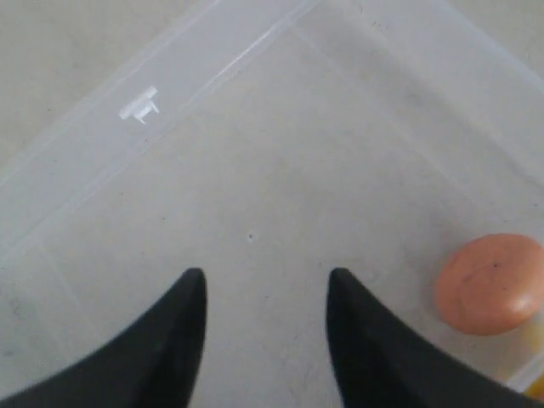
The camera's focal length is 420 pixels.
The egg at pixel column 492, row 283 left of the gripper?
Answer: Nope
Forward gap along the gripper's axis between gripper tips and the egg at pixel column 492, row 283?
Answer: Roughly 61 millimeters ahead of the tips.
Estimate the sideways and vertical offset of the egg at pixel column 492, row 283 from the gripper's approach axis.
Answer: Move the gripper 101 millimeters right and 36 millimeters down.
